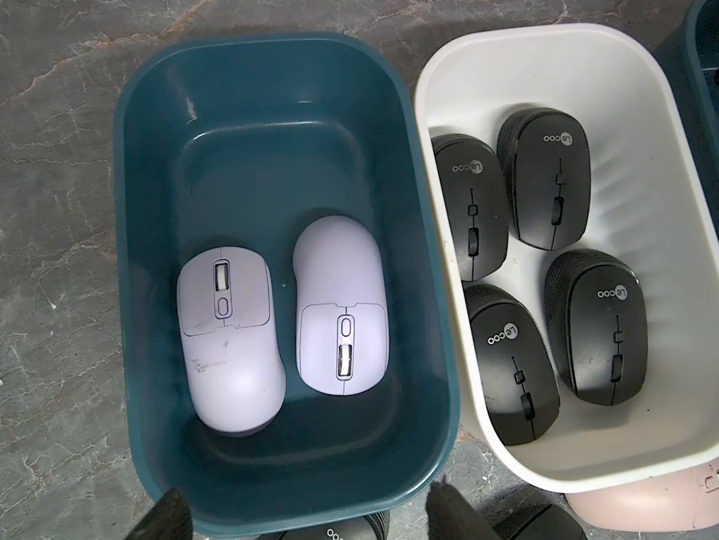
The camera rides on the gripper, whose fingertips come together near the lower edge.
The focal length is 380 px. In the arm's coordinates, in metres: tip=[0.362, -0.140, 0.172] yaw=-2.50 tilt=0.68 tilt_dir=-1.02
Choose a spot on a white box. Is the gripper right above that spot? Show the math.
White box: pixel (623, 90)
Where the gripper would land: (294, 434)
Offset right in the image ≈ 0.215 m
Offset up in the image ≈ 0.205 m
Image right, in the arm's axes = (cos(yaw), sin(yaw)) = (cos(-2.50), sin(-2.50)) = (-0.801, -0.598)
Image up, in the arm's axes = (-sin(yaw), cos(yaw)) = (0.598, -0.801)
Move = offset right * image right + offset up * image up = 0.215 * (-0.801, -0.598) + 0.205 * (0.598, -0.801) = (-0.050, -0.293) m
Target = tip + move = (0.362, -0.140) + (-0.050, -0.293) = (0.312, -0.433) m
Distance to move = sqrt((-0.050)^2 + (-0.293)^2) = 0.297 m
Lined up (within 0.02 m)? 0.297 >= 0.02, so no
